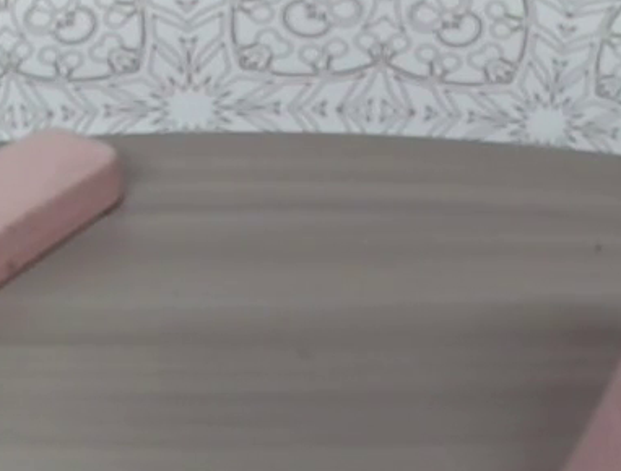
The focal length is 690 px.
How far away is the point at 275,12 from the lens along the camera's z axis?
0.411 m

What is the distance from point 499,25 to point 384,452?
11.95 inches

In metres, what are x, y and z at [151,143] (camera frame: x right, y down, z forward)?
(-0.097, -0.058, 0.411)

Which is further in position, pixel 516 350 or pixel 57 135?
pixel 57 135

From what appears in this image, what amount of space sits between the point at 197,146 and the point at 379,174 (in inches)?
4.37

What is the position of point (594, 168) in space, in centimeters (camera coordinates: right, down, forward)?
(18.7, -5.0, 42.3)

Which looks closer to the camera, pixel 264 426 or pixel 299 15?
pixel 264 426

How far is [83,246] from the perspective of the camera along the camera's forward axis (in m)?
0.326

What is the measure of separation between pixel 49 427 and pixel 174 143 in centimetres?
21.9

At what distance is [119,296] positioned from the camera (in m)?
0.298

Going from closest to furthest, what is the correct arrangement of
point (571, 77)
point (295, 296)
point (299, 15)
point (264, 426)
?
point (264, 426) < point (295, 296) < point (299, 15) < point (571, 77)

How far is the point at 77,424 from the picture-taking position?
238mm

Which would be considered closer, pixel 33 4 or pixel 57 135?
pixel 57 135

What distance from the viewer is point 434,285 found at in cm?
31.3

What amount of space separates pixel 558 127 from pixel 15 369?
0.386 metres

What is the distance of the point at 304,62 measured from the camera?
0.432 meters

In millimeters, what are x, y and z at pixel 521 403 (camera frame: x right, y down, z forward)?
(84, 65, 257)

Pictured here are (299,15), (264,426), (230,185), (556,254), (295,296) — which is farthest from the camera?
(299,15)

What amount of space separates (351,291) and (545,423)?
0.345ft

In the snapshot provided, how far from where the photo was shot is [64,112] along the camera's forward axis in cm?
43.8

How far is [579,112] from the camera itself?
45.6 centimetres

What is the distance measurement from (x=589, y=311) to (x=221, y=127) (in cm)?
26.6

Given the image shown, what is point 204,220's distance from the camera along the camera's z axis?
1.137ft
